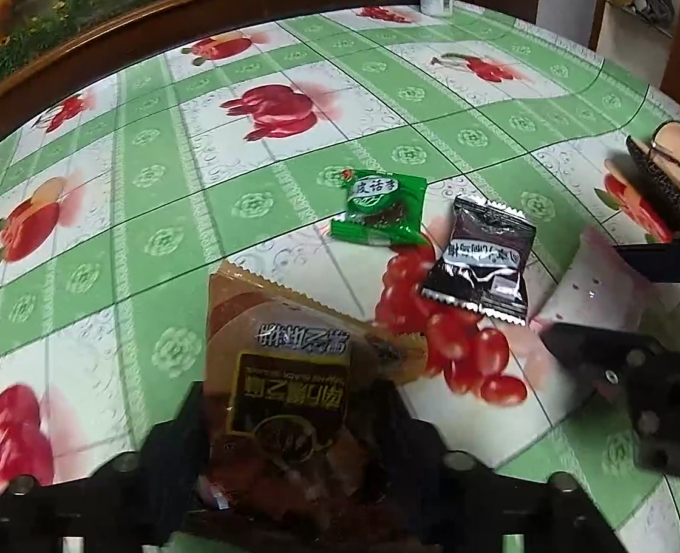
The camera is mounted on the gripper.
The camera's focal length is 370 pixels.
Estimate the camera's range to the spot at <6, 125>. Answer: Somewhere near 26.8 inches.
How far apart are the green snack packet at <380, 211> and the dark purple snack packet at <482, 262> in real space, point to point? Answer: Estimated: 2.0 inches.
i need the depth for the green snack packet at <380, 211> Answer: Looks like 6.6 inches.
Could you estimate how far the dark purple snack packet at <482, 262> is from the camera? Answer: Maybe 5.7 inches.
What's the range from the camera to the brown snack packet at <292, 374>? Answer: 3.8 inches or so.
